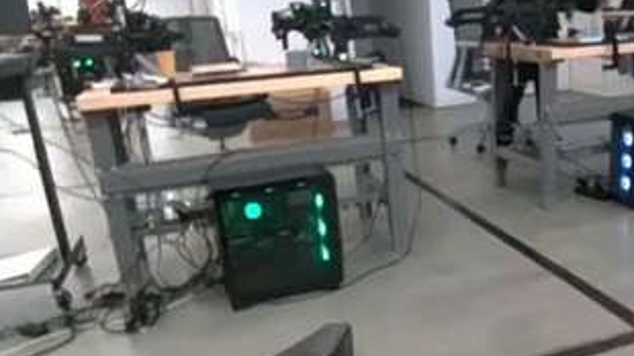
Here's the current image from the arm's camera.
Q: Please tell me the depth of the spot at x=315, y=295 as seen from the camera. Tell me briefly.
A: Close to 8.7 feet.
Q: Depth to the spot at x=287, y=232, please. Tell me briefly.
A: 8.6 feet, roughly.
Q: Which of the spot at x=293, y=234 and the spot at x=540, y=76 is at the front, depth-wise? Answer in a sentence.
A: The closer one is the spot at x=293, y=234.
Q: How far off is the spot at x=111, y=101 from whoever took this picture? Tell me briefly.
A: 8.4 feet.
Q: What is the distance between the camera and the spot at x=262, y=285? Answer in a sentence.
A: Its depth is about 8.6 feet.
